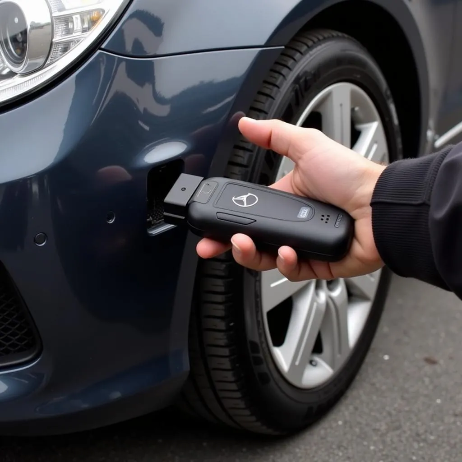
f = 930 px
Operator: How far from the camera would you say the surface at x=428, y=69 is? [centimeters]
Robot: around 184.4 centimeters
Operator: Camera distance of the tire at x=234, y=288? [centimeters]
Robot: around 143.6 centimeters
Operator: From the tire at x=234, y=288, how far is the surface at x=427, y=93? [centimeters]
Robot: around 68.1 centimeters
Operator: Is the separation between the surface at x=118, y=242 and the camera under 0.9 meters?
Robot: no
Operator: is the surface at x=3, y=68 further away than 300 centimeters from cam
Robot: no
